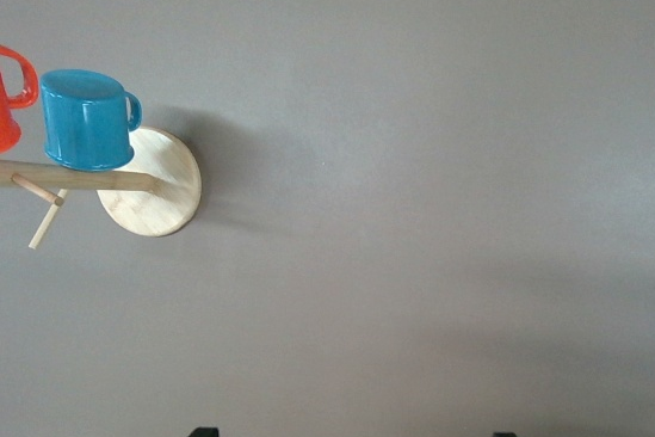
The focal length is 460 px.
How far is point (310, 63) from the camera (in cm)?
53.1
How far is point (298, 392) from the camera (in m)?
0.605
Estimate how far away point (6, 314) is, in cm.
61.5
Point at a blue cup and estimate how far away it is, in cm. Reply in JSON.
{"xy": [86, 104], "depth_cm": 40.4}
